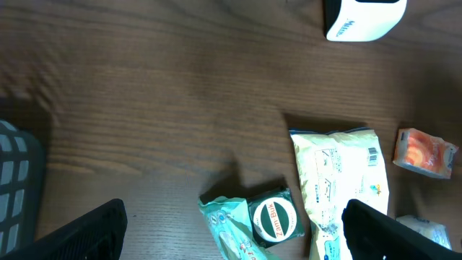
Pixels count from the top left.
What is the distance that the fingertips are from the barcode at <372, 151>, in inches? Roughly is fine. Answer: 11 in
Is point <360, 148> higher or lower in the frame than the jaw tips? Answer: higher
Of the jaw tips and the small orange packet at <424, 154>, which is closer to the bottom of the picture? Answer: the jaw tips
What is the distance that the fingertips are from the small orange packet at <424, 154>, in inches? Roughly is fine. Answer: 13 in
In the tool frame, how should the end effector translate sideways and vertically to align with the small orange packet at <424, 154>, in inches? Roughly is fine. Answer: right by 10 in and down by 4 in
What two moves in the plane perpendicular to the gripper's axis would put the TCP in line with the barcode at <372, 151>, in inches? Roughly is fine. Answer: right by 7 in and down by 3 in
